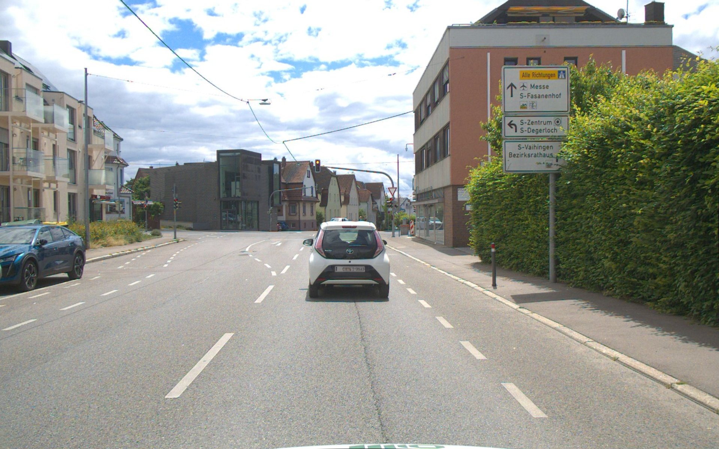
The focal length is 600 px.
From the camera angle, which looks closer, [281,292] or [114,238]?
[281,292]

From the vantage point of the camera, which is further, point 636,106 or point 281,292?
point 281,292

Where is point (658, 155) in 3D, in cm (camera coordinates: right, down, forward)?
(427, -91, 881)

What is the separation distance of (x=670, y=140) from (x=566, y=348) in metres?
3.44

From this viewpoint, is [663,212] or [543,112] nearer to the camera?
[663,212]

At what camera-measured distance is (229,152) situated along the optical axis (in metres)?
76.4

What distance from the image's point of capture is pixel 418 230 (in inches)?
1821

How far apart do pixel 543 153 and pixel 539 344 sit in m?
6.71

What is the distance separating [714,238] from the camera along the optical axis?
7709 mm

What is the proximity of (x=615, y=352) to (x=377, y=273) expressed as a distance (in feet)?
17.2

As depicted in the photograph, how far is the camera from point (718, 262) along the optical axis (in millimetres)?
7852

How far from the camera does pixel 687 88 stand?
8.35 meters

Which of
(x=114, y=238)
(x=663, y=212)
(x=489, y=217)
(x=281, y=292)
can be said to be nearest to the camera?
(x=663, y=212)

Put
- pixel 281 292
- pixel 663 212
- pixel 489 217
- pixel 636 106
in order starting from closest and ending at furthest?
pixel 663 212 → pixel 636 106 → pixel 281 292 → pixel 489 217

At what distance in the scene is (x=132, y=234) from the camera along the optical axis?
3702cm

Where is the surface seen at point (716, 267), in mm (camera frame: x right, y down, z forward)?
(4630, 589, 7966)

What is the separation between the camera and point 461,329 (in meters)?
8.53

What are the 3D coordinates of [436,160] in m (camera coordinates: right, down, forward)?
(4.25, -3.40, 35.94)

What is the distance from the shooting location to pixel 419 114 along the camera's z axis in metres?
43.6

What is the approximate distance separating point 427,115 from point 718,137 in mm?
32619

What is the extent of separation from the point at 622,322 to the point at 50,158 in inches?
1425

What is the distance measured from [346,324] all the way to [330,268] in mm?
2646

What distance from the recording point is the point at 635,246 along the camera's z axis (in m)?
9.90
